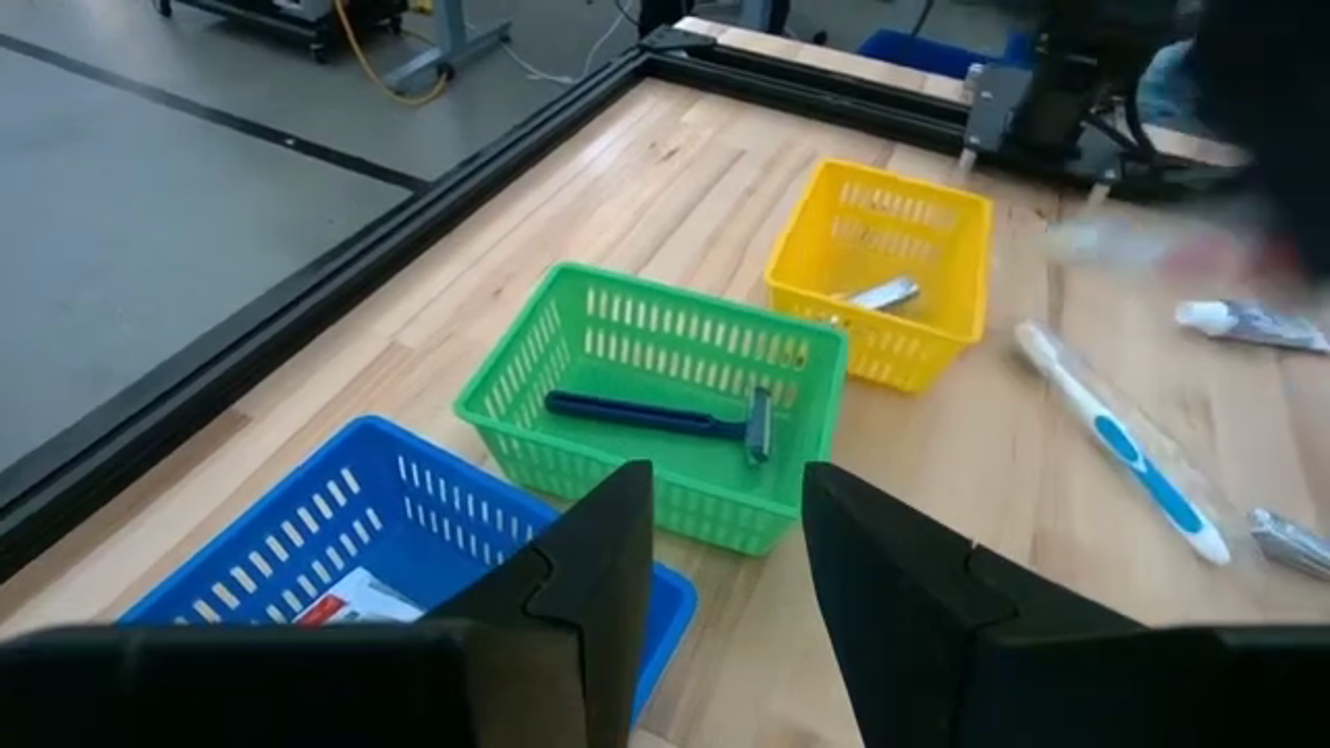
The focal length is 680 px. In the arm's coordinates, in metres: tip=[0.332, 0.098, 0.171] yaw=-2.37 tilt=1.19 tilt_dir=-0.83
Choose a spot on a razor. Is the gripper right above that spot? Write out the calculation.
Razor: pixel (661, 418)
Where the gripper would land: below the image
Error right in the image: about -0.003 m
Error up in the image: about 0.172 m
Image right, in the arm's axes = (cos(yaw), sin(yaw)) = (cos(-2.37), sin(-2.37)) = (-0.717, -0.697)
Image up, in the arm's axes = (-sin(yaw), cos(yaw)) = (0.697, -0.717)
Move = error right * image right + error up * image up = -0.003 * (-0.717, -0.697) + 0.172 * (0.697, -0.717) = (0.122, -0.121) m
Target = tip + move = (0.332, 0.098) + (0.122, -0.121) = (0.454, -0.023) m
Length of the move = sqrt(0.122^2 + (-0.121)^2) = 0.172 m
Lined up (within 0.02 m)? 0.172 >= 0.02, so no
